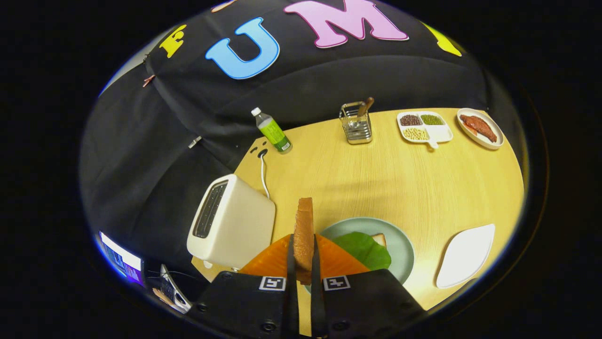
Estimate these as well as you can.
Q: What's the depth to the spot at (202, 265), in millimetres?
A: 397 millimetres from the camera.
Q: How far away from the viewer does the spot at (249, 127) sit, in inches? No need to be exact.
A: Maybe 32 inches.
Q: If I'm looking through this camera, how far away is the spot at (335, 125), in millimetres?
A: Looks like 580 millimetres.
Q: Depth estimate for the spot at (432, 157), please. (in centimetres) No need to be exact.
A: Estimated at 29 centimetres.
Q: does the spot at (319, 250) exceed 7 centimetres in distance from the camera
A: Yes
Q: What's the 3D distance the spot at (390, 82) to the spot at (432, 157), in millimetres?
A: I'd say 360 millimetres.
